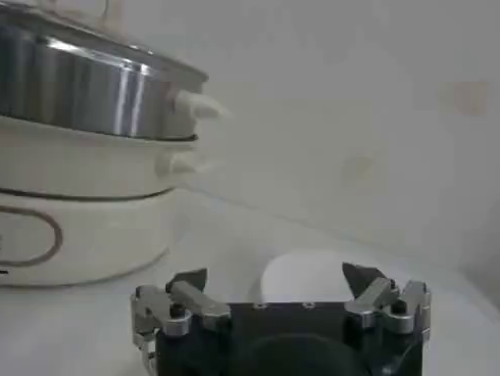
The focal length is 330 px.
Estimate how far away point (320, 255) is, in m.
0.477
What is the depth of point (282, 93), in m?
0.646
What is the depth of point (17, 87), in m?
0.236
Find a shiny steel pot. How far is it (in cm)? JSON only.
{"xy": [28, 65], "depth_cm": 23.3}
